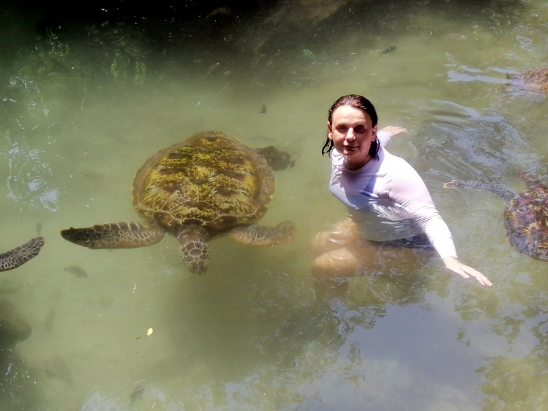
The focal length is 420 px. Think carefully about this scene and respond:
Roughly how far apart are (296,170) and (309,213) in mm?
586

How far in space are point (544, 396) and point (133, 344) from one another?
2.89 metres

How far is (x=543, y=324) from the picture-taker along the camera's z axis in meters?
3.07

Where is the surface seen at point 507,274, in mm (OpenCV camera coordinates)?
(1862, 550, 3369)

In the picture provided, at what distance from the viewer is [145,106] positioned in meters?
5.06

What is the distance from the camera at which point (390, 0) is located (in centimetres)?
655

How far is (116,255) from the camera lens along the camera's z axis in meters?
3.81

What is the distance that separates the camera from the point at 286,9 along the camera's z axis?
250 inches

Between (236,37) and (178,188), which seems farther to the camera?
(236,37)

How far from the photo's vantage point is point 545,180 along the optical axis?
391cm

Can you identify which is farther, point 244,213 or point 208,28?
point 208,28

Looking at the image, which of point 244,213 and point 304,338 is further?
point 244,213

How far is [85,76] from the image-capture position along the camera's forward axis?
213 inches

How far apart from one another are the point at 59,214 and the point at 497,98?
492 centimetres

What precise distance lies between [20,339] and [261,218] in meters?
2.16

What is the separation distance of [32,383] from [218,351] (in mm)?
1365

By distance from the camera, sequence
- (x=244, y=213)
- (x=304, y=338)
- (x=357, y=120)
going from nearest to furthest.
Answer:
(x=357, y=120)
(x=304, y=338)
(x=244, y=213)

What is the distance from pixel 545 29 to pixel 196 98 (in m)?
4.95

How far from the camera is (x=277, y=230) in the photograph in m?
3.76

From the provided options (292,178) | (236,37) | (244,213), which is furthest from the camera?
(236,37)

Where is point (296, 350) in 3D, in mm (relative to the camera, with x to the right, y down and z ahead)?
(163, 1058, 3082)

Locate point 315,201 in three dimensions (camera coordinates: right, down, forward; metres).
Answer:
(0.41, -0.04, 4.19)

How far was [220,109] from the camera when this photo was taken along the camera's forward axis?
4.98 m
